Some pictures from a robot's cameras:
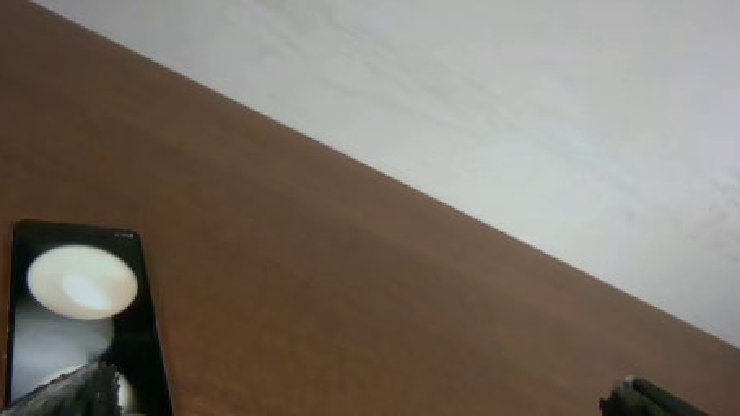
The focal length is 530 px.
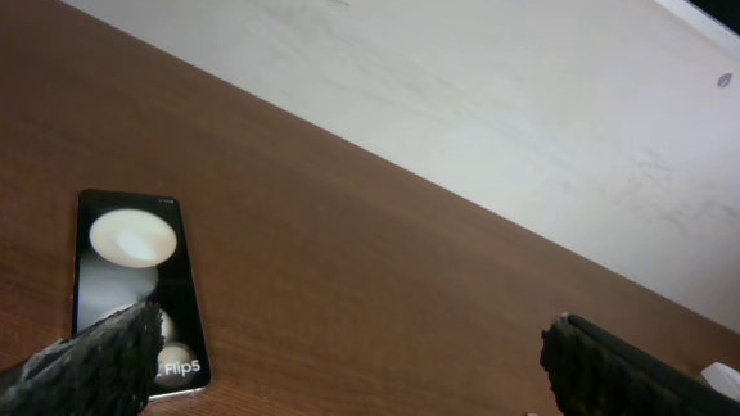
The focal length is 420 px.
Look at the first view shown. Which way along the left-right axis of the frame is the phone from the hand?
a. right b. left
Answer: b
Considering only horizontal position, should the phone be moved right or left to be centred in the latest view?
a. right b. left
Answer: a
